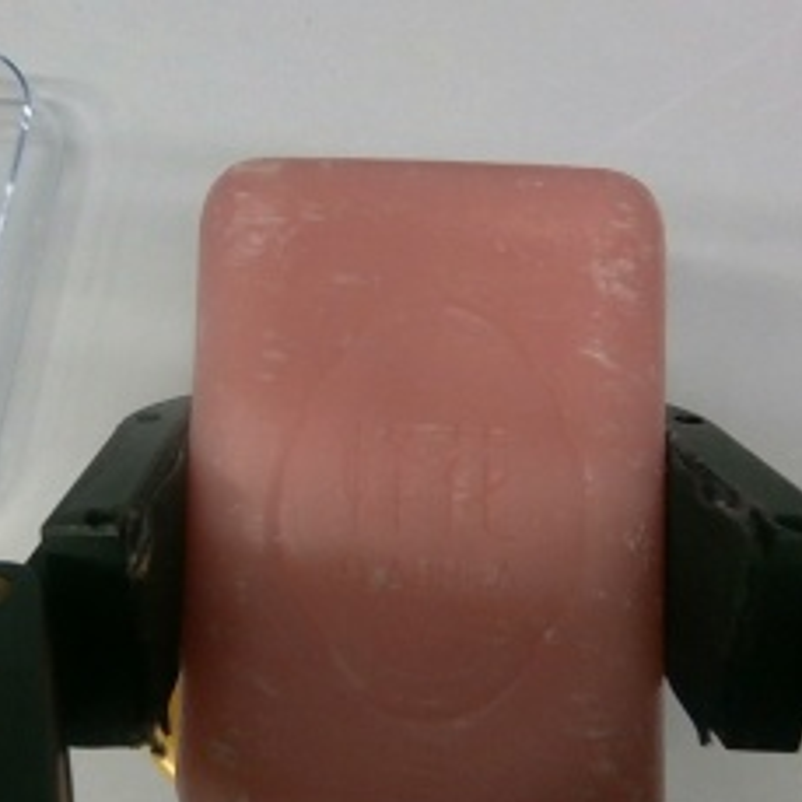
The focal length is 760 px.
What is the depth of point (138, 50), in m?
0.232
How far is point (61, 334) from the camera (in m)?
0.216
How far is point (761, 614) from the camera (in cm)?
6.8
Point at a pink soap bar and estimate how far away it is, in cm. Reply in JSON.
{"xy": [422, 621], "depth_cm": 6.9}
